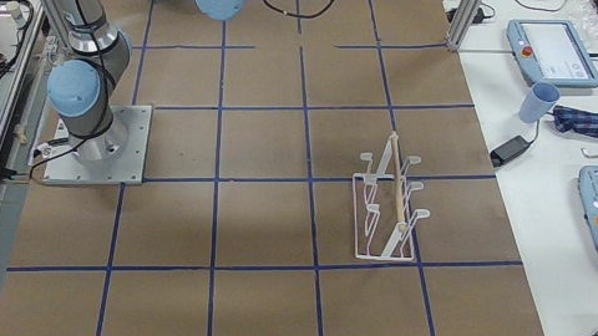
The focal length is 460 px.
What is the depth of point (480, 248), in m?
1.078
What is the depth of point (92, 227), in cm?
111.8
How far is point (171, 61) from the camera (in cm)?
138.6
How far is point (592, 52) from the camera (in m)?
1.496
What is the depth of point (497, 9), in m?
1.612
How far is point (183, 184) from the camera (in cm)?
117.7
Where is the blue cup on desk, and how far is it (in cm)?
(540, 100), 129.7 cm
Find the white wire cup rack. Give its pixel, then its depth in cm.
(384, 219), 111.8 cm
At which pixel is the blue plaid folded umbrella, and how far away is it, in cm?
(566, 118), 133.0 cm
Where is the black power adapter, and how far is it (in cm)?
(510, 149), 128.8 cm
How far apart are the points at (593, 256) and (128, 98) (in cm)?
129.3
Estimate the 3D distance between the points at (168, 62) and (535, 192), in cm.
110.2
